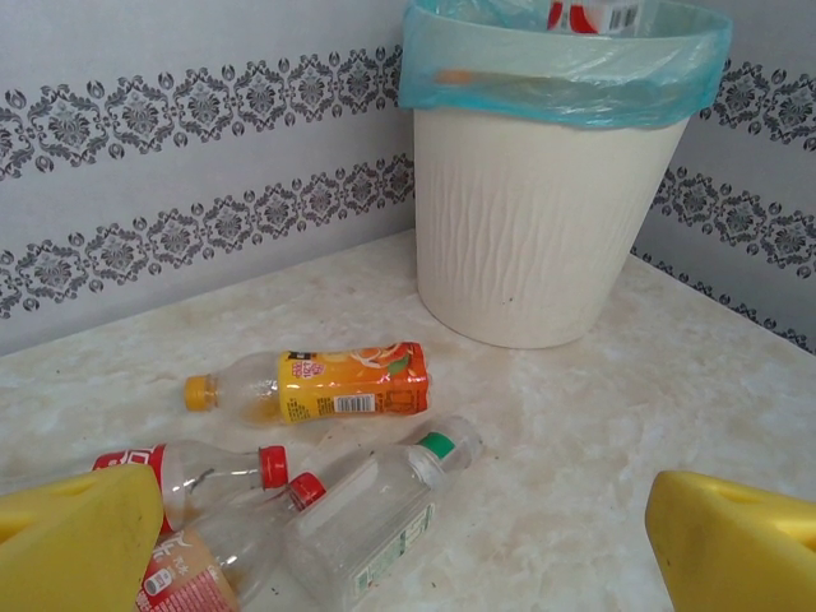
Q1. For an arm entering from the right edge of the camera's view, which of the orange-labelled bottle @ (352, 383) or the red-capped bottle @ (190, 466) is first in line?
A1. The orange-labelled bottle.

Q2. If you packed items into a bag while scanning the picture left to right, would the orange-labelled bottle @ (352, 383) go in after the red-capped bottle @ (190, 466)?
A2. Yes.

